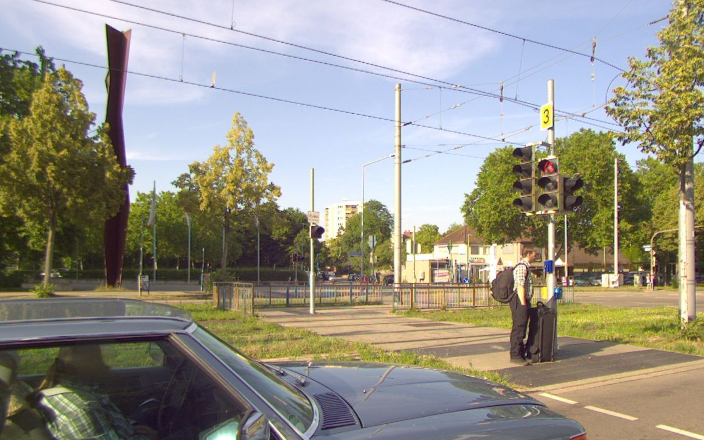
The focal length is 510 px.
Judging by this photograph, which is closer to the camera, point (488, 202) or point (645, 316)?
point (645, 316)

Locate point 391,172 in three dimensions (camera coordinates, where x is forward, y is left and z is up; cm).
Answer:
(2204, -167, 192)

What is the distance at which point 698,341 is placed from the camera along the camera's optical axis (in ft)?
30.5

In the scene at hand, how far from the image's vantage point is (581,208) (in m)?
53.9

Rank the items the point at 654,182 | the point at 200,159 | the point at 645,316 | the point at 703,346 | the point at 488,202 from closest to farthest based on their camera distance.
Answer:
the point at 703,346, the point at 645,316, the point at 200,159, the point at 488,202, the point at 654,182

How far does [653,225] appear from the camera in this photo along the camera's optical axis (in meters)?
54.8

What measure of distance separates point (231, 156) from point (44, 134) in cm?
919

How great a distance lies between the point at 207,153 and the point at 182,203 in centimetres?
350

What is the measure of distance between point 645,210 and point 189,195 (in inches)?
2290

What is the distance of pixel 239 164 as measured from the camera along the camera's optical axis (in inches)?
1348

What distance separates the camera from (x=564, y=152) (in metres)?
53.9

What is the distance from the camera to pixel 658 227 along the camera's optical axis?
5458 centimetres

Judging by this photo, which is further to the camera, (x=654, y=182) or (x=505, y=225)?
(x=654, y=182)

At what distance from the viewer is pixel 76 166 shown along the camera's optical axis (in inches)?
990

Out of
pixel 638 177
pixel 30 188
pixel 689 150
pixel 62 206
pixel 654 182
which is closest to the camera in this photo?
pixel 689 150

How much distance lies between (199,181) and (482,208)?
3320cm

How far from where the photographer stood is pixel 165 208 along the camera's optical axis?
199 feet

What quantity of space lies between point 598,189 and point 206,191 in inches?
1631

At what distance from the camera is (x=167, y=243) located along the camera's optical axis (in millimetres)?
63073

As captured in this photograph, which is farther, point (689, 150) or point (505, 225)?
point (505, 225)

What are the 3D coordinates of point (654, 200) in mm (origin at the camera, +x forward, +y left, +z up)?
(55216, -31992, 1876)

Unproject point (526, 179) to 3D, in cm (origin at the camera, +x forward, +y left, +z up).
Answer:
(861, -288, 64)

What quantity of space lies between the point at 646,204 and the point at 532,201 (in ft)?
216
